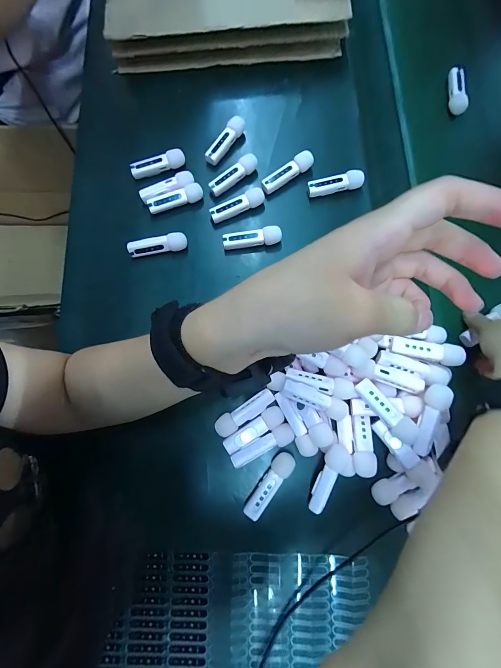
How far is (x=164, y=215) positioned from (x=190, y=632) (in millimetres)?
416

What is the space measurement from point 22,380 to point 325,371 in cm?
24.5

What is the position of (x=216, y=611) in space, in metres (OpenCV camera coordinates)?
(-0.031, 0.248, 0.271)

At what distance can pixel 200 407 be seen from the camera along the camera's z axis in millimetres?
312

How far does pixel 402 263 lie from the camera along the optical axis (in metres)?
0.163

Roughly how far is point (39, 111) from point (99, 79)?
15.8 cm

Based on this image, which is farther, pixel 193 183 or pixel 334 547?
pixel 193 183

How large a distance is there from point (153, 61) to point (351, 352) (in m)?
0.445

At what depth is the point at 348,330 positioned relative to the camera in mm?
119

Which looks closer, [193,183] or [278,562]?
[278,562]

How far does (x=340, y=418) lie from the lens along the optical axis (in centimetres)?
28.2

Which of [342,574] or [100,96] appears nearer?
[342,574]

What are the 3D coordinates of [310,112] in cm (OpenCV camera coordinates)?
(8.0, -29.5, 40.4)

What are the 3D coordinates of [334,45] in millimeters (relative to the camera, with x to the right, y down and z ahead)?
(106, -367, 385)

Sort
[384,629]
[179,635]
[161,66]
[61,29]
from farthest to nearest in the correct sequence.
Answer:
[61,29]
[161,66]
[179,635]
[384,629]

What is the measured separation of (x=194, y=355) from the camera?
158 mm

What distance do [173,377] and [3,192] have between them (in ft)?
2.401

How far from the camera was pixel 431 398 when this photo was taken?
0.848 ft

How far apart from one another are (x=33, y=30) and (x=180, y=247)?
41.7cm

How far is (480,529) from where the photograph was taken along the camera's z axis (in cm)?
17.9

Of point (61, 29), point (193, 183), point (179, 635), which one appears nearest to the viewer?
point (179, 635)

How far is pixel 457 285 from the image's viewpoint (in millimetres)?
154

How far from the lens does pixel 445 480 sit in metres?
0.203
